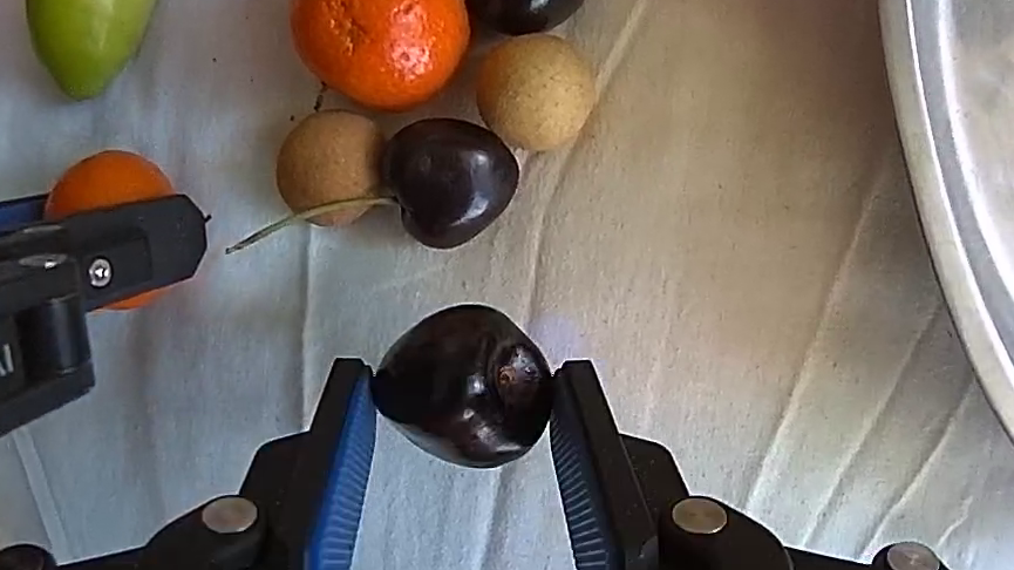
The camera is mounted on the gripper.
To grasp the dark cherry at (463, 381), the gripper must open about 0.028 meters.
